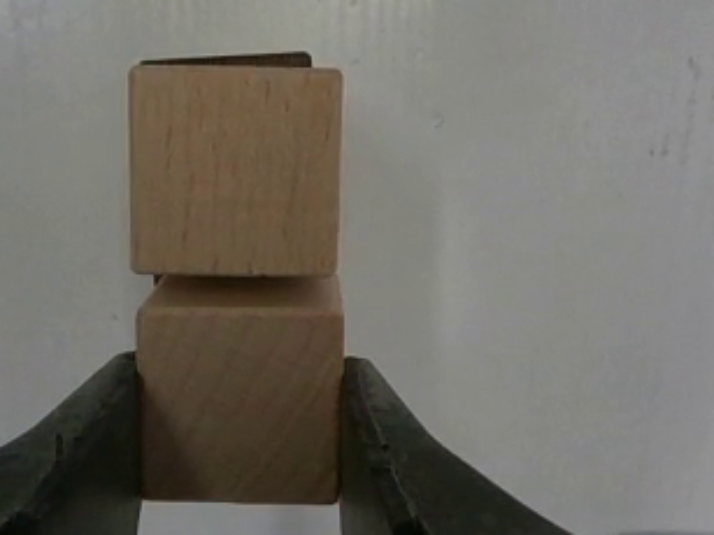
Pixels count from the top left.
If the photo is revealed on screen with an upward wipe, which of the wood block tower at x=233, y=136 or the light tan block at x=238, y=357 shows up first?
(A) the light tan block
(B) the wood block tower
Answer: A
Ignoring the half of the frame that the wood block tower at x=233, y=136 is missing from, which half remains to look at, right or left?
(A) left
(B) right
Answer: A
Of two statements, 'the wood block tower at x=233, y=136 is left of the centre' and 'the wood block tower at x=233, y=136 is right of the centre', which is false, the second or the first?
(A) the second
(B) the first
Answer: A
If the camera wanted to lean toward the light tan block at x=238, y=357, which way would it lean, right or left?
(A) left
(B) right
Answer: A
